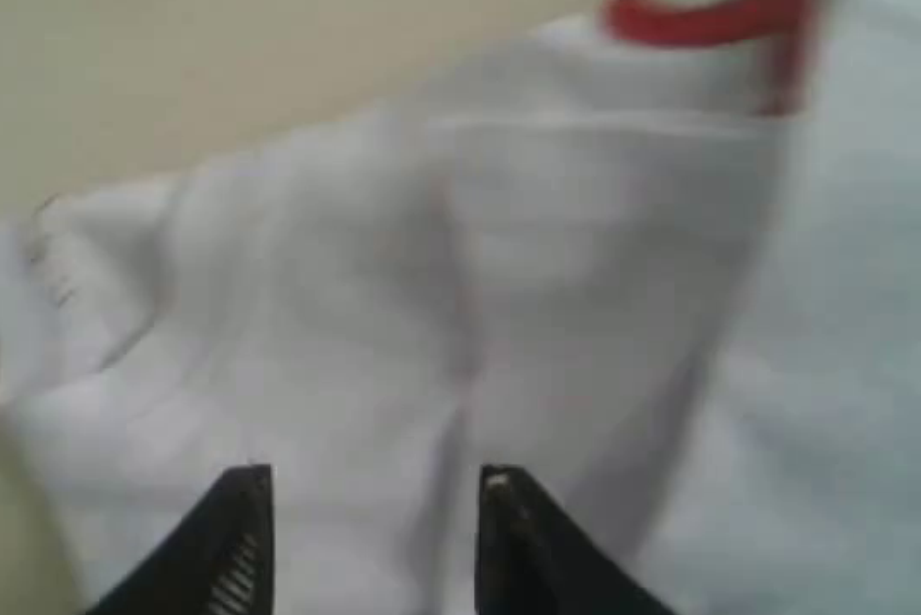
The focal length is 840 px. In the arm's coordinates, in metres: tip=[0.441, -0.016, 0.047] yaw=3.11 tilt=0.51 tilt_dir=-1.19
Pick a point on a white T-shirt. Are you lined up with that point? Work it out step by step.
White T-shirt: at (425, 288)
Going straight down, the gripper lands at: (447, 476)
Error right in the picture: about -0.005 m
Error up in the picture: about 0.044 m
Picture right, in the arm's axes = (cos(yaw), sin(yaw)) = (cos(3.11), sin(3.11)) = (-1.000, 0.032)
Picture up, in the arm's axes = (-sin(yaw), cos(yaw)) = (-0.032, -1.000)
Move = error right * picture right + error up * picture up = -0.005 * (-1.000, 0.032) + 0.044 * (-0.032, -1.000) = (0.004, -0.044) m
New position = tip + move = (0.441, -0.016) + (0.004, -0.044) = (0.445, -0.060) m
Length of the move = sqrt(0.004^2 + (-0.044)^2) = 0.044 m
Lined up (within 0.02 m)? 0.044 >= 0.02, so no
